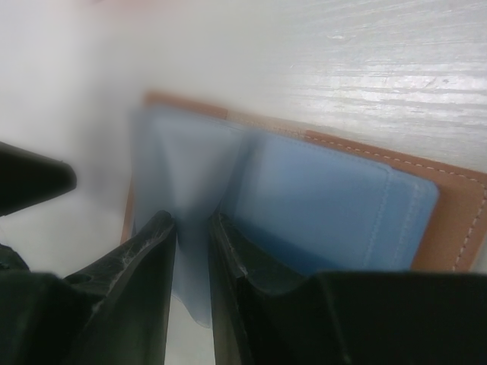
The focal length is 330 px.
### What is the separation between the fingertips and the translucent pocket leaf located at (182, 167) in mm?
25 mm

